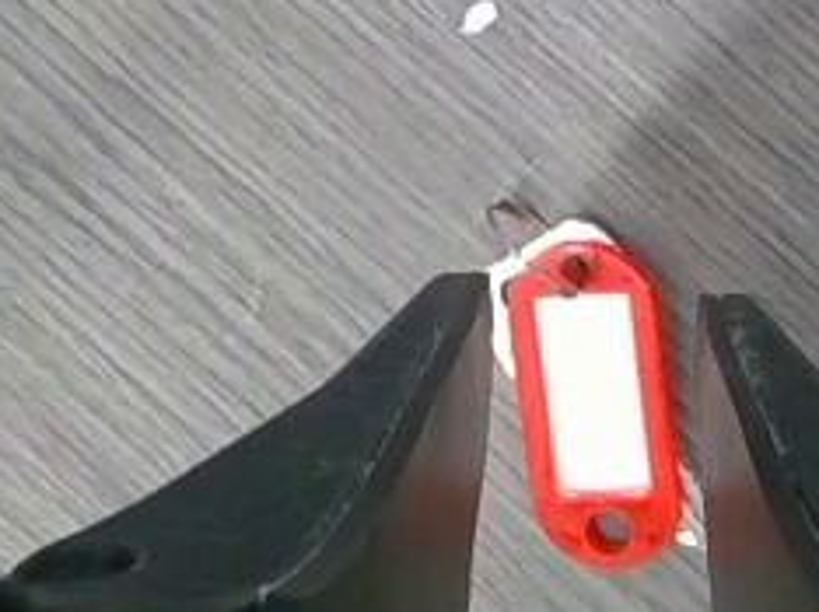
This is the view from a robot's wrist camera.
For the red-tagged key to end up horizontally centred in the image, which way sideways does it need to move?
left
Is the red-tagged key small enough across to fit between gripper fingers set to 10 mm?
no
